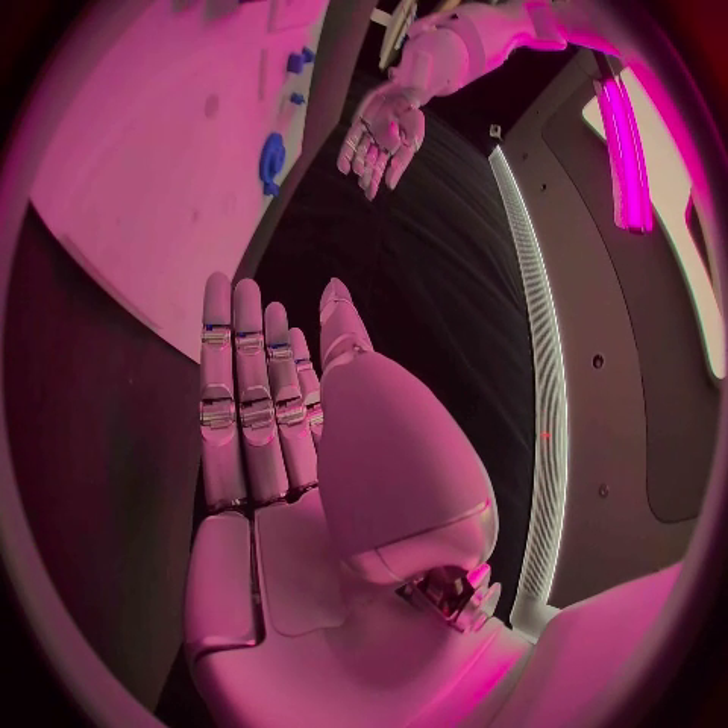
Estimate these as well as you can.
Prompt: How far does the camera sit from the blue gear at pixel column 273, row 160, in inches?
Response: The camera is 9.2 in from the blue gear at pixel column 273, row 160.

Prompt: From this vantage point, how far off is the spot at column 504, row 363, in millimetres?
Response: It's roughly 1029 mm from the lens.

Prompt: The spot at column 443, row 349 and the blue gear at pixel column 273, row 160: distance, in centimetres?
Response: Roughly 87.2 cm in a straight line.

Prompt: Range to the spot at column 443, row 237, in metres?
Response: About 1.100 m from the camera.

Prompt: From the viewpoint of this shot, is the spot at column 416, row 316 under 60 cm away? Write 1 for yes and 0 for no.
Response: 0

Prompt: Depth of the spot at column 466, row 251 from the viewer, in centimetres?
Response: 114.7 cm or so.

